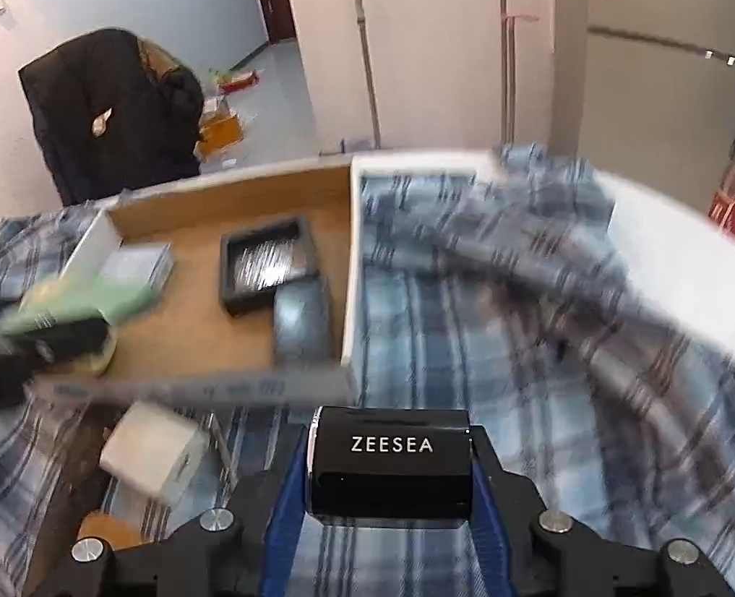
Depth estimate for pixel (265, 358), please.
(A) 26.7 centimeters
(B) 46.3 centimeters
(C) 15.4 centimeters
(A)
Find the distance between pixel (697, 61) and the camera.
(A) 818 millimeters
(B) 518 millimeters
(A)
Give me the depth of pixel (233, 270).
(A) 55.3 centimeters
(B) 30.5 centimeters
(B)
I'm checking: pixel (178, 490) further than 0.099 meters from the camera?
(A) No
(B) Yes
(B)
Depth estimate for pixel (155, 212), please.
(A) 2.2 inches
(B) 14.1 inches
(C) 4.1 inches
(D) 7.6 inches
(B)
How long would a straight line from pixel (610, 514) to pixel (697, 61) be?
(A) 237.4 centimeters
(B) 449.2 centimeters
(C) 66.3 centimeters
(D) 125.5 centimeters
(D)
